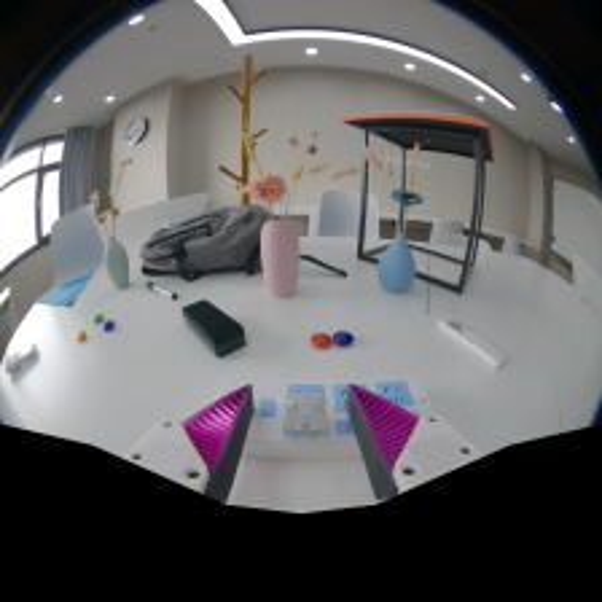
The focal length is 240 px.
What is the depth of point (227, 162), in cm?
224.8
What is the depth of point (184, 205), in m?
1.339
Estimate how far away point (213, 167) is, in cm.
226.8
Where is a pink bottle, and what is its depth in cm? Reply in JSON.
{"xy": [278, 237], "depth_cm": 43.4}
